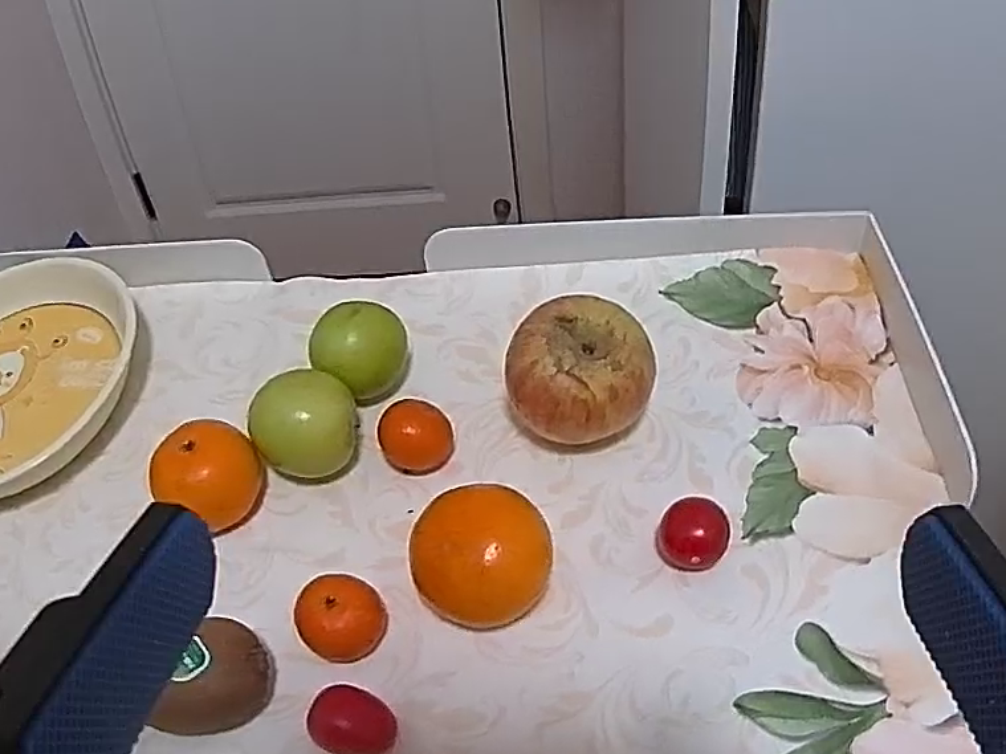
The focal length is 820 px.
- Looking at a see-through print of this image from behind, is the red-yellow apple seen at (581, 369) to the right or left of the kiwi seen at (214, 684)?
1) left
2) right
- 1)
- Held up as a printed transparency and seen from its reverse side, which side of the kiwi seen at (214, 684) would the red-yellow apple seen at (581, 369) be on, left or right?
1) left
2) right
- 1)
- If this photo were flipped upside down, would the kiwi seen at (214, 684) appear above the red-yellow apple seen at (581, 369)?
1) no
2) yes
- 2)
